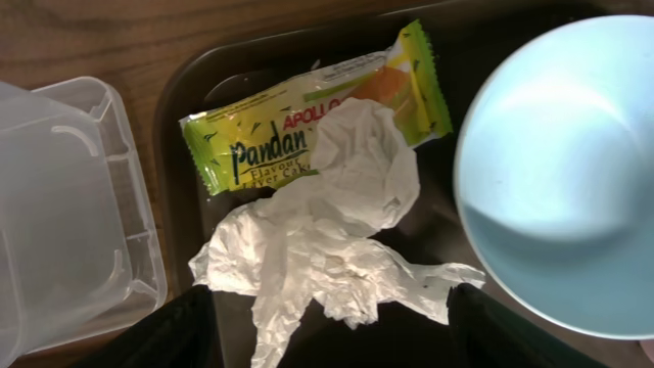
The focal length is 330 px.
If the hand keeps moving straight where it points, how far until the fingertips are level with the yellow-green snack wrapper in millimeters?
~92 millimeters.

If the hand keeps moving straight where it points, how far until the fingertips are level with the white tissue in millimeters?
~47 millimeters.

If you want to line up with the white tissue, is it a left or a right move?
Left.

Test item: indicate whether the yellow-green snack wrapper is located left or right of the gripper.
Left.

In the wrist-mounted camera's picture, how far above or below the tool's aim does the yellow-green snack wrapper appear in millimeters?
Up by 19 millimeters.

